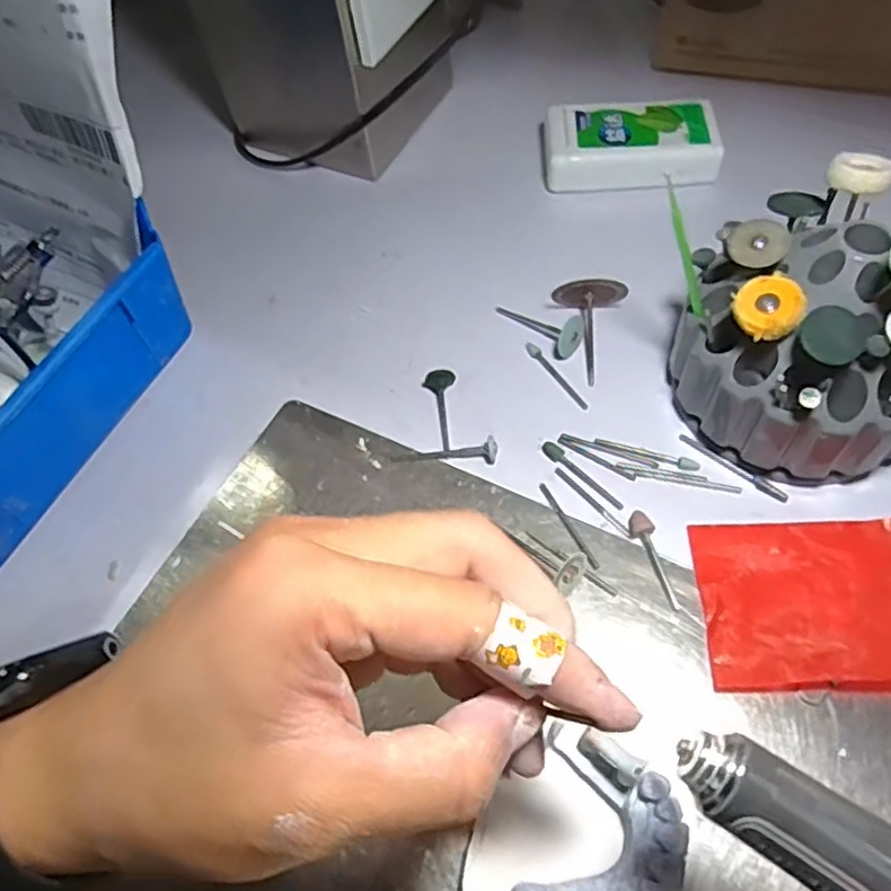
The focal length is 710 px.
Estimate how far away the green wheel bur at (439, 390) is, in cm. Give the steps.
Endpoints: (448, 369), (442, 451)
Actual span ≈ 3.8 cm
Span in pixels = √((448 − 442)² + (451 − 369)²) = 82 px
Depth = focal length × actual span ÷ span in pixels = 710 × 3.8 ÷ 82 = 32.9 cm
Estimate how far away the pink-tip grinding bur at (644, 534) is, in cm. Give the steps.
Endpoints: (629, 517), (680, 606)
Actual span ≈ 4.1 cm
Span in pixels = √((680 − 629)² + (606 − 517)²) = 103 px
Depth = focal length × actual span ÷ span in pixels = 710 × 4.1 ÷ 103 = 28.3 cm
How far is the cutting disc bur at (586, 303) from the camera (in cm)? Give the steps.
Endpoints: (590, 278), (590, 386)
Actual span ≈ 5.1 cm
Span in pixels = 386 − 278 = 108 px
Depth = focal length × actual span ÷ span in pixels = 710 × 5.1 ÷ 108 = 33.5 cm
